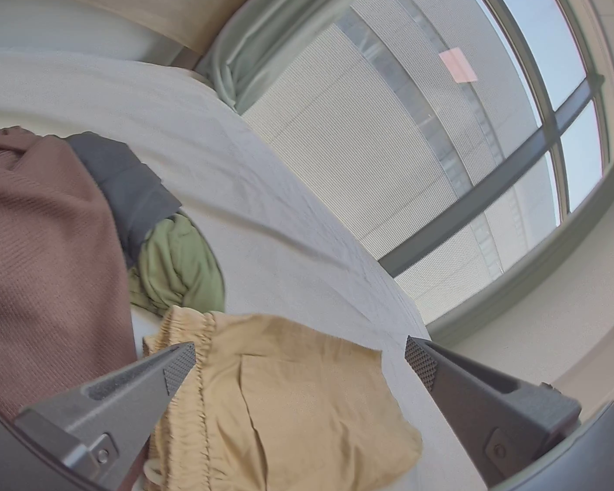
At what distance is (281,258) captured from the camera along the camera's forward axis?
0.433 metres

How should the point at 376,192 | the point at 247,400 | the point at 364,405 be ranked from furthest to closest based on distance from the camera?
1. the point at 376,192
2. the point at 364,405
3. the point at 247,400

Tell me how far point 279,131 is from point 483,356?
89.04 inches

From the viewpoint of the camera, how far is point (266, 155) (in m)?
0.842

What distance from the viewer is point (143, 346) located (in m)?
0.147

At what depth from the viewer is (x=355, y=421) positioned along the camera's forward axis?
0.294 meters

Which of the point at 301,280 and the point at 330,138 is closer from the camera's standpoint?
the point at 301,280

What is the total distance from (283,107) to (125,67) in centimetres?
78.3

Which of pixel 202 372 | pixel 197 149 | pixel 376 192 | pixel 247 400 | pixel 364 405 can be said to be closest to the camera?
pixel 202 372

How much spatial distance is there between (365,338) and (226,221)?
0.413 meters

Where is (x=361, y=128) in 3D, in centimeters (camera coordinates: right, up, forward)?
(29.3, 61.2, 108.3)

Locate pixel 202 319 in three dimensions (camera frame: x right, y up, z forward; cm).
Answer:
(-7.3, -5.3, 14.5)

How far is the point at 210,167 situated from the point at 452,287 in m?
1.825

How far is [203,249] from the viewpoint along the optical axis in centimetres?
23.3

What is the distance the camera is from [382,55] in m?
0.871

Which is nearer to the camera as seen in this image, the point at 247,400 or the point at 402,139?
the point at 247,400

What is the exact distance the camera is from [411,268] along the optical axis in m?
1.458

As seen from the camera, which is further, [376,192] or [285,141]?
[376,192]

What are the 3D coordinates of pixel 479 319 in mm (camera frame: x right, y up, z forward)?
(1426, -630, 1559)

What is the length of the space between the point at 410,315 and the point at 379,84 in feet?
4.054

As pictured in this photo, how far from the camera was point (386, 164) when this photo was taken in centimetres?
120.1

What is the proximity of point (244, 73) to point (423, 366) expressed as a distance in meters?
1.099

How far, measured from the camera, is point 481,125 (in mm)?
1069
